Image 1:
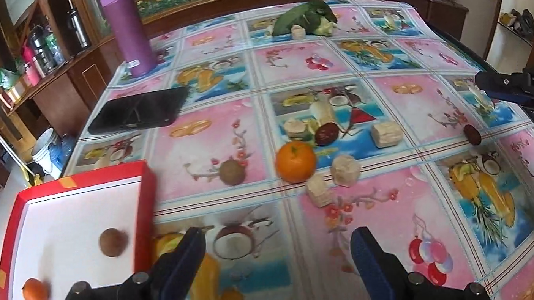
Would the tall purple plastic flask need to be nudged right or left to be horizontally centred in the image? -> right
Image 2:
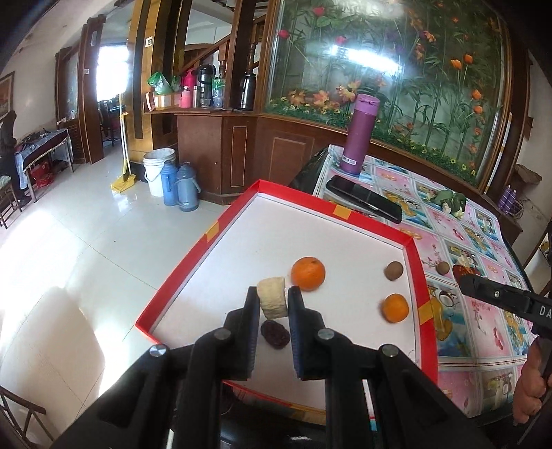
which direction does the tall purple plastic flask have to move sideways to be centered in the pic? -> left
